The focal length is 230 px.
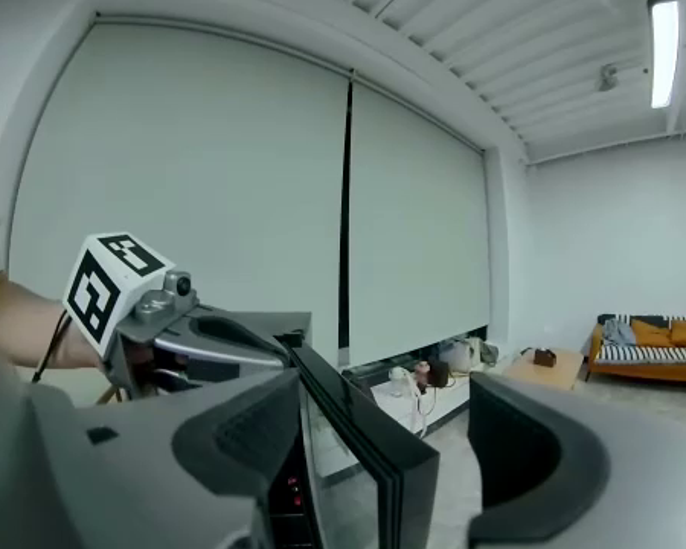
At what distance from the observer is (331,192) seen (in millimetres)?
1331

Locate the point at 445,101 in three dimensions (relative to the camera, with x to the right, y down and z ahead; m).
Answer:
(0.841, -1.490, 1.547)

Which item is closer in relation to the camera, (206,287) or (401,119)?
(206,287)

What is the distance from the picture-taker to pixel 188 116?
0.930m

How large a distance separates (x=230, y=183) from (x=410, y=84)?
1498 millimetres

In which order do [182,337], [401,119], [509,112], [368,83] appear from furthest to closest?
1. [509,112]
2. [401,119]
3. [368,83]
4. [182,337]

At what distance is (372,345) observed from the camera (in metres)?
1.440

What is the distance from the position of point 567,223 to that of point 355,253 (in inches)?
116.90

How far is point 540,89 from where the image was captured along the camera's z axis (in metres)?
1.318

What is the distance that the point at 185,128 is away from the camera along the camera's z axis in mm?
932

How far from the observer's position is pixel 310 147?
4.106 ft

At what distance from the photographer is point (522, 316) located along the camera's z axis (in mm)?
2198

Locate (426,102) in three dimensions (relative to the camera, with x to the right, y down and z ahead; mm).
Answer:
(665, -1458, 1577)

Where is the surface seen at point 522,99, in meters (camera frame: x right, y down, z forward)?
(1.766, -1.789, 1.545)

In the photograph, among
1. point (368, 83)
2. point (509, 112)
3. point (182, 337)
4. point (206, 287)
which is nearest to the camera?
point (182, 337)

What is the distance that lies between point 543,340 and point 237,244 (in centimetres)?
364.7

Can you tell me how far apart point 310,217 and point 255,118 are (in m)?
0.637

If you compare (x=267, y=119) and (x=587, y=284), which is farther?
(x=587, y=284)

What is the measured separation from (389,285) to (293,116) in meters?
1.216

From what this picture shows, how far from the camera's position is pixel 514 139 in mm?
2133

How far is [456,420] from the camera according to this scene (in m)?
1.577

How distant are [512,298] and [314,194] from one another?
87.43 inches

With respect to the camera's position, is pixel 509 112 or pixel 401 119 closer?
pixel 401 119
